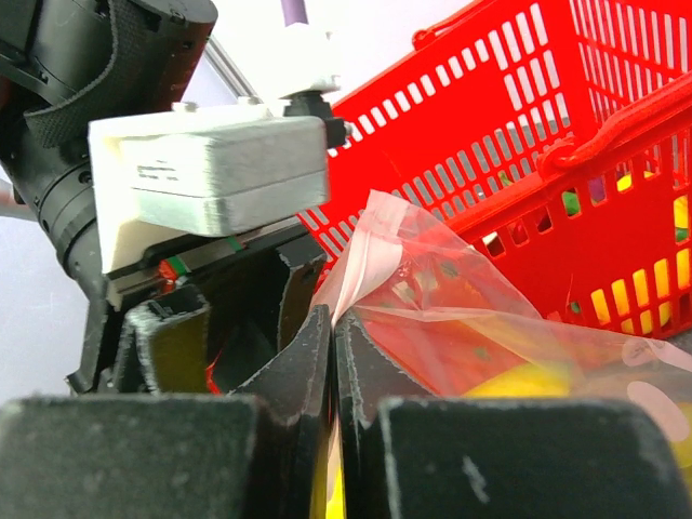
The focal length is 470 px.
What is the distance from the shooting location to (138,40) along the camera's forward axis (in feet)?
0.51

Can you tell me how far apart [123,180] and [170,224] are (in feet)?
0.07

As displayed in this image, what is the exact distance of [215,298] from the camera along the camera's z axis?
6.42 inches

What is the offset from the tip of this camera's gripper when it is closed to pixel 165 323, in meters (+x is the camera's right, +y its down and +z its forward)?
(-0.047, 0.001, -0.019)

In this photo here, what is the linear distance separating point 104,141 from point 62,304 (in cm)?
76.8

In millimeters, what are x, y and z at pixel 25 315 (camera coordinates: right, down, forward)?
(-506, 88, 723)

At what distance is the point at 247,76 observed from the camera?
0.97m

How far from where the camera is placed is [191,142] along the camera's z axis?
9.8 cm

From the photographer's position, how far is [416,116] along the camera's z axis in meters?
0.54

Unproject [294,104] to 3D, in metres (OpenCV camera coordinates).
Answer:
(-0.014, -0.041, 0.124)

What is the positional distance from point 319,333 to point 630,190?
9.69 inches

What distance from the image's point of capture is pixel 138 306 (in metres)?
0.14

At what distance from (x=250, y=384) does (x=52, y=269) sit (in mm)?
812

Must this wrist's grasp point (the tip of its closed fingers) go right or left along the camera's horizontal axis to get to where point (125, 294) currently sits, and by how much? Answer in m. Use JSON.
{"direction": "left", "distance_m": 0.061}

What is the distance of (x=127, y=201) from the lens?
12.1cm

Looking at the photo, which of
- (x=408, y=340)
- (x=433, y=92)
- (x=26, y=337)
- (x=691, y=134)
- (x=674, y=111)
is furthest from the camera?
(x=26, y=337)

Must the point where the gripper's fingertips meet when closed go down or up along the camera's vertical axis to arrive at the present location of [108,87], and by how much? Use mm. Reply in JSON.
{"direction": "up", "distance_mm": 78}

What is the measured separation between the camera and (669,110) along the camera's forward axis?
232 millimetres

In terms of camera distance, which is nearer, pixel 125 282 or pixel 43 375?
pixel 125 282

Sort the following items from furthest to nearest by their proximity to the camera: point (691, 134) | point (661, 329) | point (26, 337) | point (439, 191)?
point (26, 337), point (439, 191), point (661, 329), point (691, 134)

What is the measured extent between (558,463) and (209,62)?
1045 millimetres

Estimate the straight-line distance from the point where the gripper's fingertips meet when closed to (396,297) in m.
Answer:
0.03

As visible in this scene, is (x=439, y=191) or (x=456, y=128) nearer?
(x=456, y=128)

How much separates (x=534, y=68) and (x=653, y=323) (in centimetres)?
31.9

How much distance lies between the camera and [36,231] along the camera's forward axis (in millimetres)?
735

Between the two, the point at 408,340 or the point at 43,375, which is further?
the point at 43,375

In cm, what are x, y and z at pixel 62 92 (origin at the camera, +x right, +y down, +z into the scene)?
(-10.3, -6.1, 16.7)
